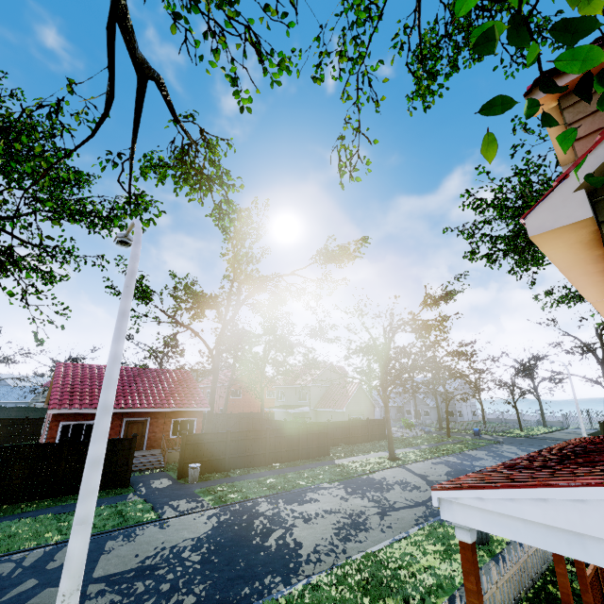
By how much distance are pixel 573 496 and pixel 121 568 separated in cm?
1136

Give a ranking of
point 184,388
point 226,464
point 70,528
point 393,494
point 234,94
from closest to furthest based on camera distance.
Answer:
point 234,94
point 70,528
point 393,494
point 226,464
point 184,388

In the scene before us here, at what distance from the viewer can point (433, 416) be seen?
61.5 meters

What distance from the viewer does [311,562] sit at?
911 centimetres

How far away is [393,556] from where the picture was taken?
30.7 ft

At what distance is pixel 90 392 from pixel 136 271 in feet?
69.3

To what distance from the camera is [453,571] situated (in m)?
8.54

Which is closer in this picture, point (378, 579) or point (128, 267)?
point (128, 267)

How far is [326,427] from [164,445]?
1242 centimetres

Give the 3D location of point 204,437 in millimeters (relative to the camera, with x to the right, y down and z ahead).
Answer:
(-6125, 8492, 18938)

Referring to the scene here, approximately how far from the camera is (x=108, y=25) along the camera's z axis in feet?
16.6

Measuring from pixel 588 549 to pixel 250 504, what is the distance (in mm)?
14486

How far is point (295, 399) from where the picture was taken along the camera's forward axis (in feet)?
139

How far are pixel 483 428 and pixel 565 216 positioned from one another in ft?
183

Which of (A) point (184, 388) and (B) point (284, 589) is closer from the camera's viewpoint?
(B) point (284, 589)

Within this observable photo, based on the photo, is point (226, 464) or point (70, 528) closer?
point (70, 528)

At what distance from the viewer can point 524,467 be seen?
13.4ft

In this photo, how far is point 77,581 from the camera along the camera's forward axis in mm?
4332

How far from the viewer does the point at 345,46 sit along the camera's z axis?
8.86 metres

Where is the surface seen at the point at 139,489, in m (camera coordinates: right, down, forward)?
(-8.45, 9.73, 15.68)

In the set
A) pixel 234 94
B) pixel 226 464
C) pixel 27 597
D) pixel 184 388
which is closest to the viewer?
pixel 234 94

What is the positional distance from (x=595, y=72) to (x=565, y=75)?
276mm

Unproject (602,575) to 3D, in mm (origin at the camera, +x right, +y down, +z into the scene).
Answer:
(6345, 5767, 6375)
